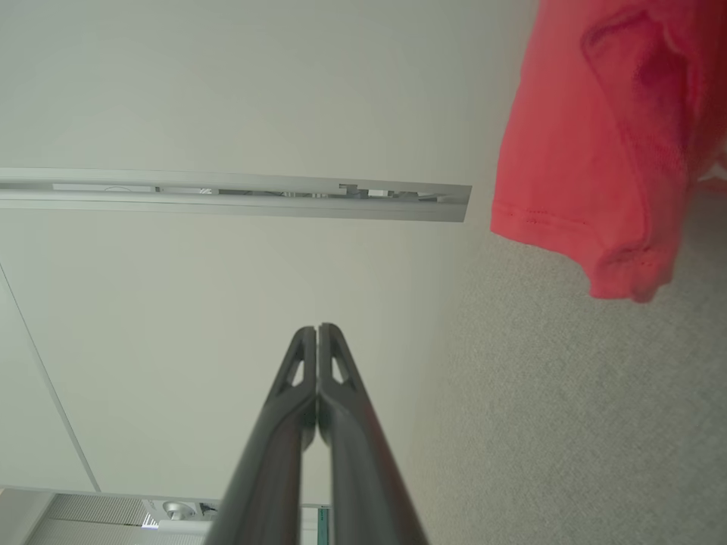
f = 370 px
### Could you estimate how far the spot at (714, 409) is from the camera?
Somewhere near 152mm.

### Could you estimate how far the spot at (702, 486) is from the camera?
Somewhere near 155mm.

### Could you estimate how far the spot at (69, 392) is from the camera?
Somewhere near 723mm.

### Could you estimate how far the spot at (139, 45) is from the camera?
Somewhere near 482mm.

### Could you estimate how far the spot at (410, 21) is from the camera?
Somewhere near 496mm.

